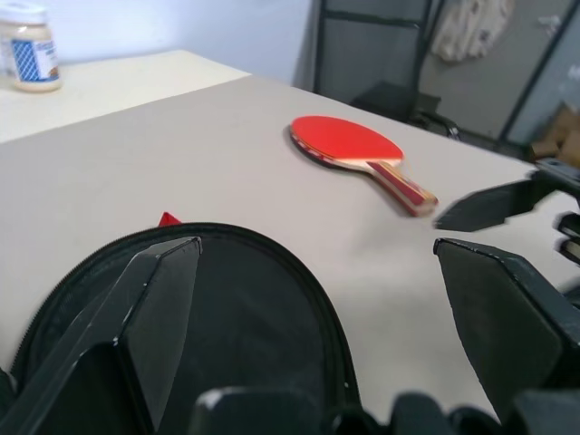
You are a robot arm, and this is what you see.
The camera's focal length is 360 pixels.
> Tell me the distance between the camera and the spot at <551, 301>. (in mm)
66
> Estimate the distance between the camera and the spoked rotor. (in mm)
no spoked rotor in view
